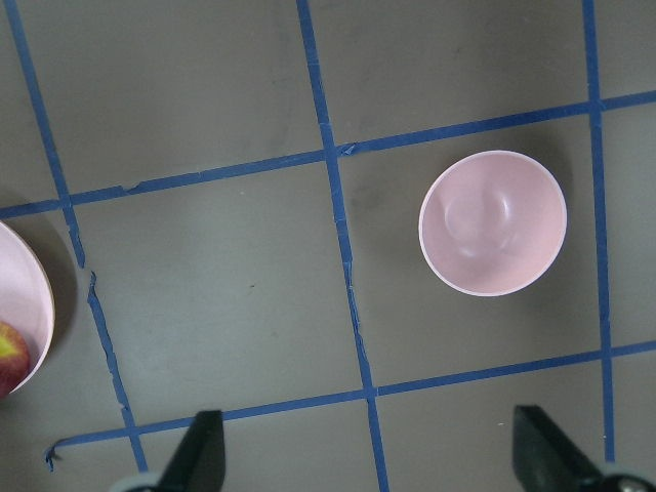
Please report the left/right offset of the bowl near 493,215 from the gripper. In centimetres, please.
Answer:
Right 13.3 cm.
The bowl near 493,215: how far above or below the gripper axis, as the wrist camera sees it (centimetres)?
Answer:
Up 5.8 cm.
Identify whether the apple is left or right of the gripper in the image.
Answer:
Left.
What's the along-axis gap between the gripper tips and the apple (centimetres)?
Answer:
25.5 cm.
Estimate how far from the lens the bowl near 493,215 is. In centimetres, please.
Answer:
42.8 cm.
